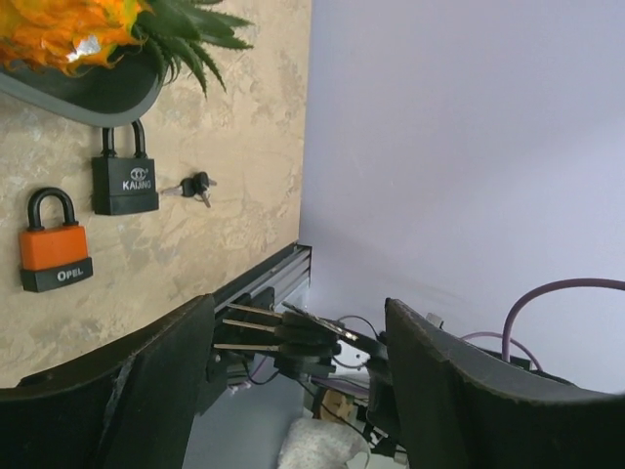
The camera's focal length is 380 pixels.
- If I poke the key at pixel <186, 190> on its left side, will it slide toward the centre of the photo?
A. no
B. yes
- B
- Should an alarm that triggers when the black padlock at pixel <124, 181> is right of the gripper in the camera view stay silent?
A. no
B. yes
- B
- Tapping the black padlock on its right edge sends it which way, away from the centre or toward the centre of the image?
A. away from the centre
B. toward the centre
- A
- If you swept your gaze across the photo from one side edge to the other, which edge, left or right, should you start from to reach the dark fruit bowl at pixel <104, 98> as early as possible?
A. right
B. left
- B
